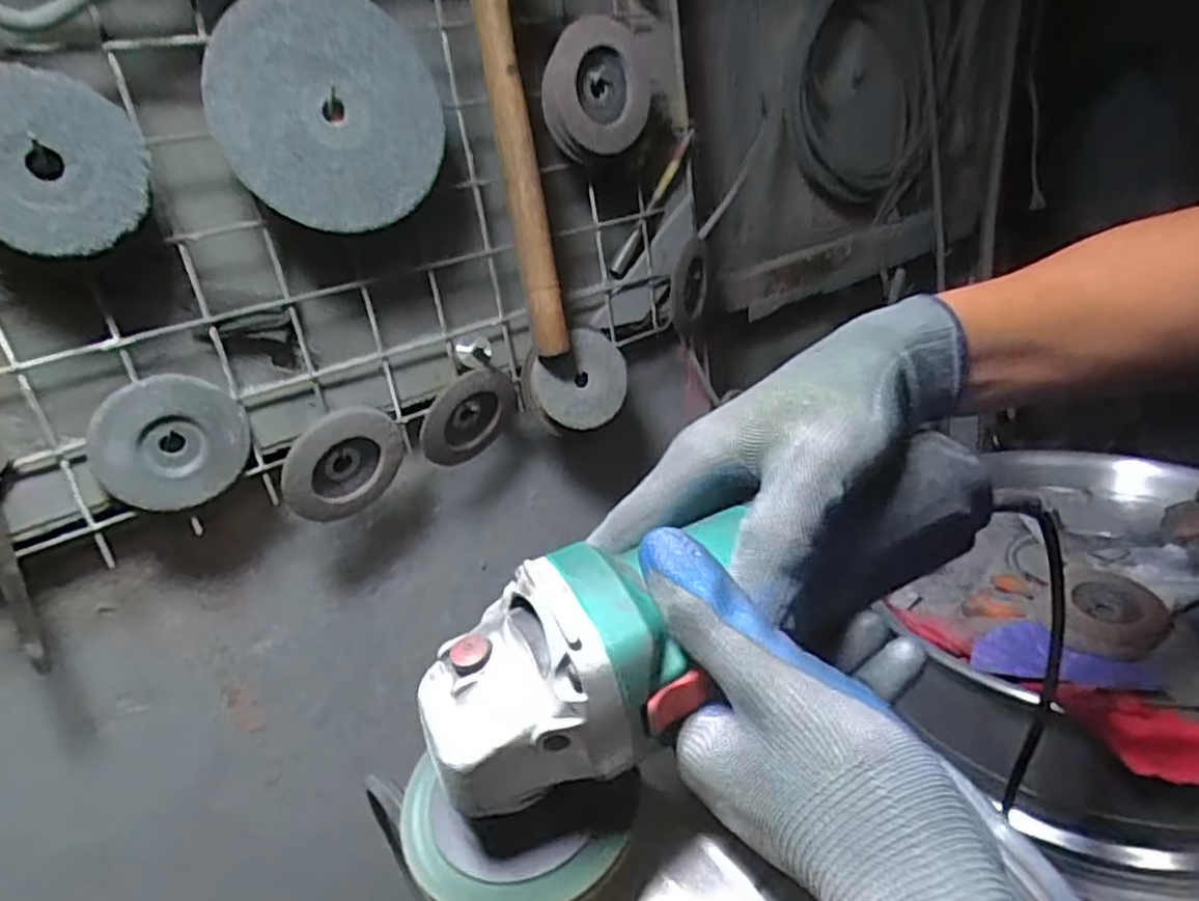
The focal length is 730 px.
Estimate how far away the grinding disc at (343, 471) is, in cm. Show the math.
Opposite edges: (284, 462), (402, 462)
Real span: about 9.1 cm
Apparent span = 402 - 284 = 118 px
Depth = focal length * real span / apparent span = 730 * 9.1 / 118 = 56.3 cm
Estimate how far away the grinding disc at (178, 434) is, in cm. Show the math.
Opposite edges: (85, 445), (251, 445)
Real span: about 11.2 cm
Apparent span = 251 - 85 = 166 px
Depth = focal length * real span / apparent span = 730 * 11.2 / 166 = 49.3 cm
